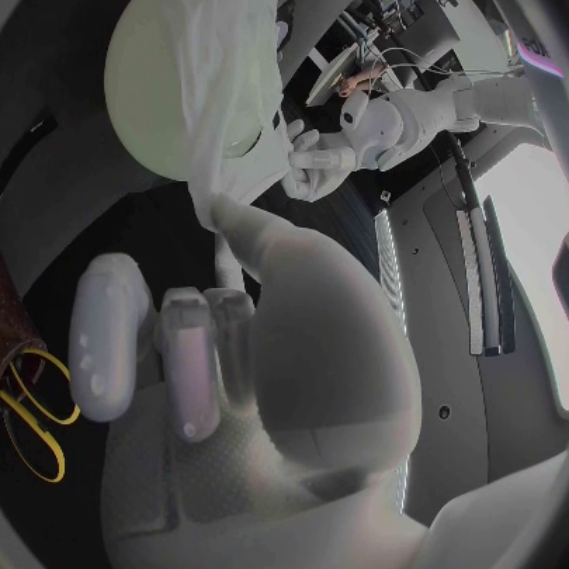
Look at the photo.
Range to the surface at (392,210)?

about 8.1 feet

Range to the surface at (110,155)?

about 0.5 feet

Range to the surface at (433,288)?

about 4.5 feet

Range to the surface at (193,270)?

about 2.0 feet

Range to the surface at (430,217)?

about 5.7 feet

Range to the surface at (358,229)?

about 6.5 feet

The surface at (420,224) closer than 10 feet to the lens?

yes

